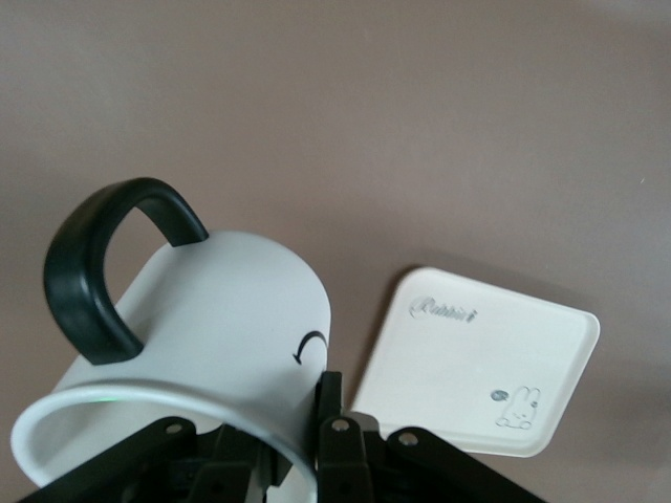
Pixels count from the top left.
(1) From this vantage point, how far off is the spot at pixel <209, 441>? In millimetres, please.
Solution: 110 mm.
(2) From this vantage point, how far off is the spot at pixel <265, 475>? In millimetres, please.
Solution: 91 mm.
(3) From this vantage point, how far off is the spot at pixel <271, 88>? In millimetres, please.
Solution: 366 mm.
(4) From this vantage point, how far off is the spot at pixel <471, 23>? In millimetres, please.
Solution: 396 mm.
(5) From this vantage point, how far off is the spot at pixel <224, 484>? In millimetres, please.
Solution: 88 mm.
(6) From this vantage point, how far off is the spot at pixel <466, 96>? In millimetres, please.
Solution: 414 mm.
